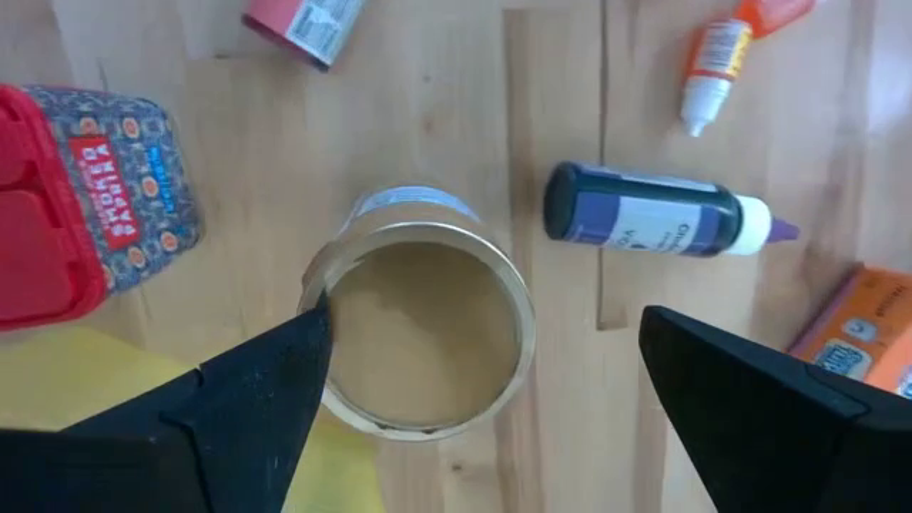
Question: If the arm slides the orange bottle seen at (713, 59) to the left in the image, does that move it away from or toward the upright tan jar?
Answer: toward

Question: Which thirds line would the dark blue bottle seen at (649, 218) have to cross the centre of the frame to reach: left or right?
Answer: left

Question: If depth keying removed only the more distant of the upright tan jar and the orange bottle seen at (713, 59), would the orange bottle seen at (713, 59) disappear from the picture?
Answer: yes

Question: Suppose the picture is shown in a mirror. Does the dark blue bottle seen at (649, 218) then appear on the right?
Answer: no

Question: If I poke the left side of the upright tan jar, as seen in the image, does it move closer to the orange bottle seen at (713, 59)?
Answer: yes

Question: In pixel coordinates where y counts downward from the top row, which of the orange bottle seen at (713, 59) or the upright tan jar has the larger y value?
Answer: the upright tan jar

